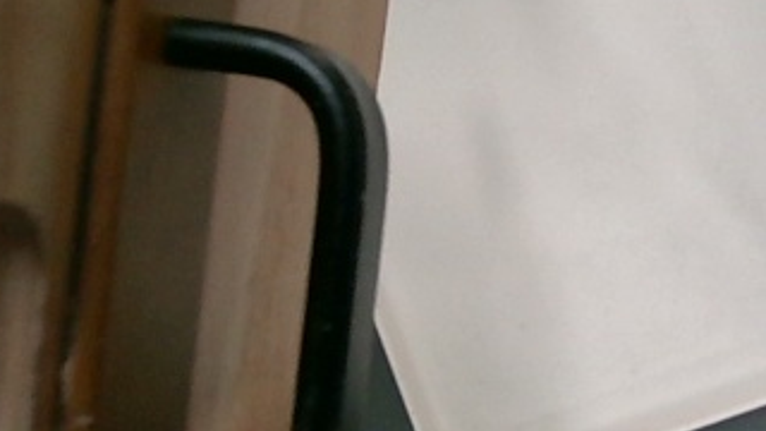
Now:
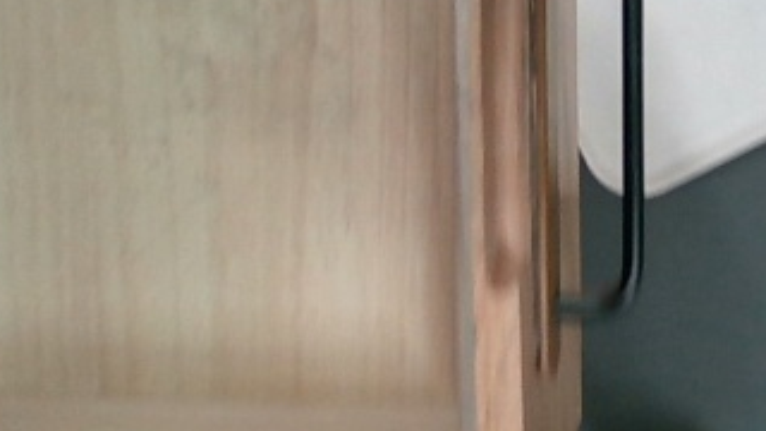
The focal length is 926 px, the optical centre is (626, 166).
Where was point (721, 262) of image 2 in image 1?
out of view
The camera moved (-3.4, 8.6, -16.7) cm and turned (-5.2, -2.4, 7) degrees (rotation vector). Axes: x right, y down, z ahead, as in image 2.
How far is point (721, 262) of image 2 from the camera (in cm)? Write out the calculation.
Same point in image 1: out of view, so can't triangulate
Depth by eye ≈ 57.2 cm
